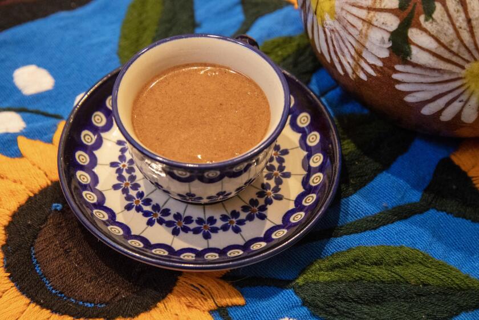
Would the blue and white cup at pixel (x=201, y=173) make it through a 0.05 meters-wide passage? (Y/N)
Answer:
N
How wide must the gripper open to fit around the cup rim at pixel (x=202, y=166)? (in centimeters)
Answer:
I'd say 8.8 centimeters.
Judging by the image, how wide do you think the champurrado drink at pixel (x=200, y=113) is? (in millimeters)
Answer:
Just about 76 millimeters.
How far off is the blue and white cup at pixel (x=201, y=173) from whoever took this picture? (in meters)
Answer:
0.354 meters.
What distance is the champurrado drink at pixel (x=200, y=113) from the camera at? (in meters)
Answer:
That's 0.388 meters.
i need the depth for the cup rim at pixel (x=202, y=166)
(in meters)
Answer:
The depth is 0.348 meters.
